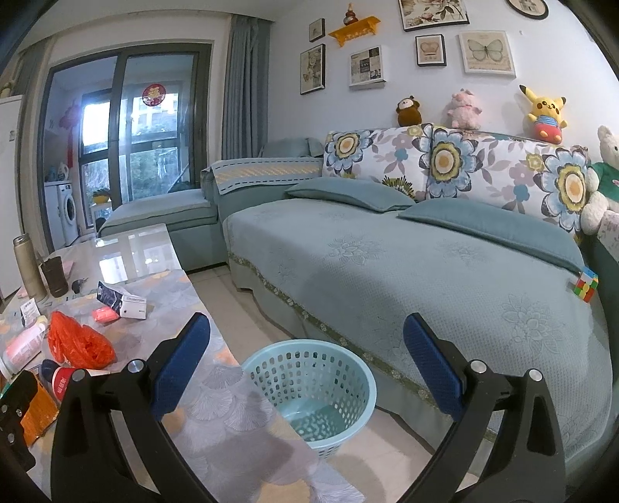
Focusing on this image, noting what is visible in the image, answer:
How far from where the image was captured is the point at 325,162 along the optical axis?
4.308 ft

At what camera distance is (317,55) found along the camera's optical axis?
1.486 m

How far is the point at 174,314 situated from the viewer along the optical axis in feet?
1.165

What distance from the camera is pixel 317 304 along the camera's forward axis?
0.643 metres

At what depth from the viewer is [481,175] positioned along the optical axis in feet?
2.207

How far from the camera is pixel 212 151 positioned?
6.956 feet

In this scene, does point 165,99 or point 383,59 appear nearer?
point 383,59

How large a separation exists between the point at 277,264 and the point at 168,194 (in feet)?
4.595

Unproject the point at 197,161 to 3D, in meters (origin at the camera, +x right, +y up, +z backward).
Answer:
(-1.165, 0.931, -2.169)

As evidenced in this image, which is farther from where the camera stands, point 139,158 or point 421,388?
point 139,158

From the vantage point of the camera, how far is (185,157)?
2.220 m

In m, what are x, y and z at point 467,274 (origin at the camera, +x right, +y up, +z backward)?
(0.329, -0.049, -0.417)

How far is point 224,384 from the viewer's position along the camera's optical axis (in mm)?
236

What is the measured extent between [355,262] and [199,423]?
0.447m

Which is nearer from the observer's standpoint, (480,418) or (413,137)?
(480,418)

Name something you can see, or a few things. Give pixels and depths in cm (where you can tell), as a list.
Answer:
- tablecloth (224, 406): 20.5 cm
- paper cup (64, 381)
- orange bag (79, 343)
- carton (120, 302): 28.9 cm
- blue perforated basket (310, 391): 53.4 cm
- teal sofa (387, 262): 51.1 cm

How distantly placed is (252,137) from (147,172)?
4.068 feet

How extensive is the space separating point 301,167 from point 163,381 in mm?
1383
